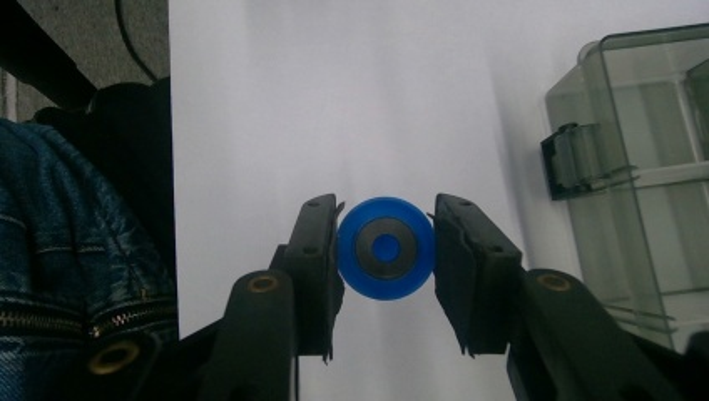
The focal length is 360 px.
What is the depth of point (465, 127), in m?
0.164
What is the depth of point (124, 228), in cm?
23.4
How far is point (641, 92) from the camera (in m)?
0.163
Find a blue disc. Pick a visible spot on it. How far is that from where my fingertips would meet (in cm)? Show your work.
Where the fingertips would meet: at (382, 228), depth ~ 11.2 cm
Blue disc: at (385, 233), depth ~ 9.0 cm
Ahead = object depth - fingertip depth = 9.0 - 11.2 = -2.2 cm
Right of the fingertips ~ -0.1 cm
Down from the fingertips ~ 0.0 cm
Total distance = sqrt(ahead**2 + right**2 + down**2) = sqrt((-2.2)**2 + (-0.1)**2 + 0.0**2) = 2.2 cm
